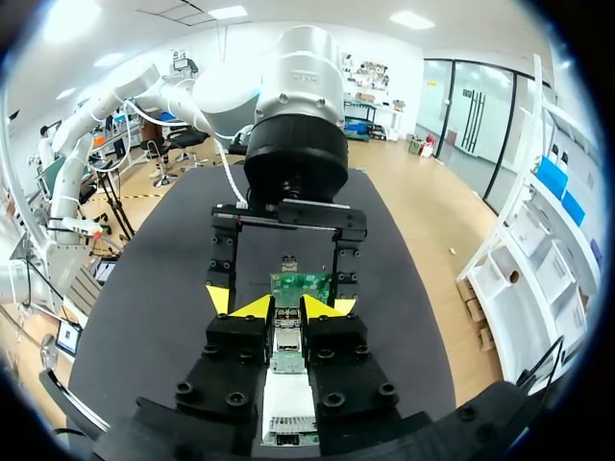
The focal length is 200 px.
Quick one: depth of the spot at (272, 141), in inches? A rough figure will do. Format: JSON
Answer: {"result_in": 4}
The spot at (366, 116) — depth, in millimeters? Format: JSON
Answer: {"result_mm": 3486}
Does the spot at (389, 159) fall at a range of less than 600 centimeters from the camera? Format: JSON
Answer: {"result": true}
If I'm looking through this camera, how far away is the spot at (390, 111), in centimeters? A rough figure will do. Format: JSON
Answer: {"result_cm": 344}
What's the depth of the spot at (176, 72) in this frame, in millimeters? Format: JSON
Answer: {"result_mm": 2562}
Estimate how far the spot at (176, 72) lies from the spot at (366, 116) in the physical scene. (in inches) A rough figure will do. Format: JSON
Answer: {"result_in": 153}
